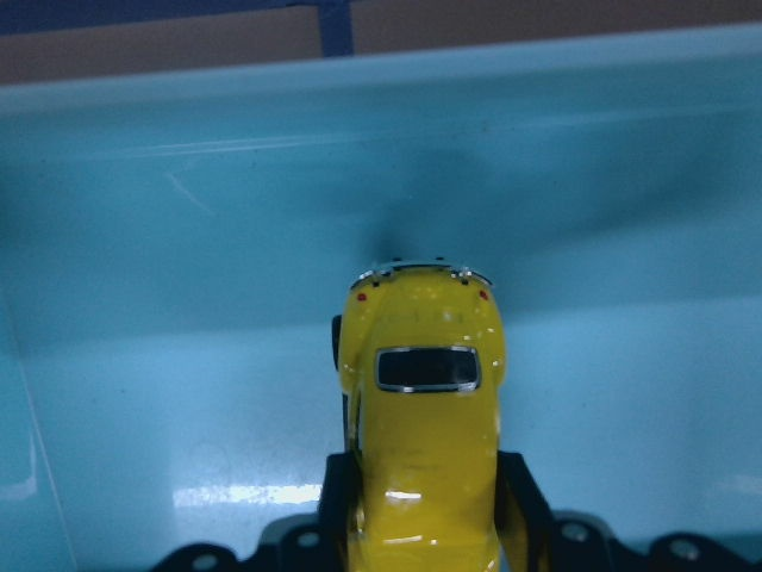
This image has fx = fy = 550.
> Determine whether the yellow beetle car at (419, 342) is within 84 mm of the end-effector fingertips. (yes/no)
Yes
